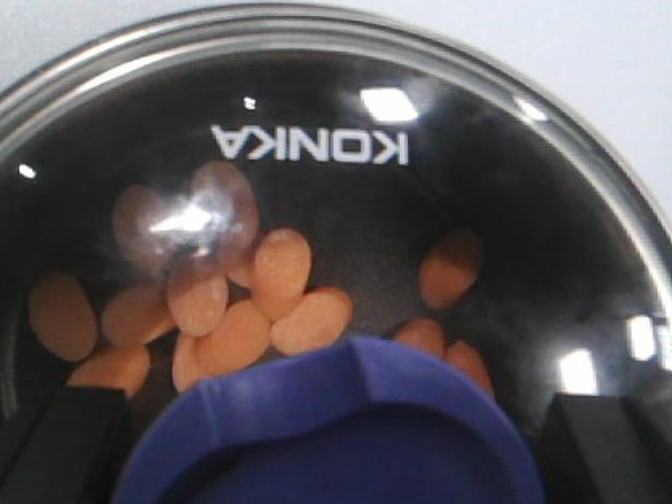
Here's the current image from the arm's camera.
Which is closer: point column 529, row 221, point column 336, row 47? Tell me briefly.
Point column 336, row 47, I think.

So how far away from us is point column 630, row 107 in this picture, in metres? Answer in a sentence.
The camera is 0.256 metres from point column 630, row 107.

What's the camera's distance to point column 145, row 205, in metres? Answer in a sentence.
That's 0.221 metres.

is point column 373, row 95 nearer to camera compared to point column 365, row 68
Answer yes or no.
No

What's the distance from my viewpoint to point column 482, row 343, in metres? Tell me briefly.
Approximately 0.230 metres.

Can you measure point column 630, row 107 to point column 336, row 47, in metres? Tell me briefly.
Straight line: 0.143 metres.

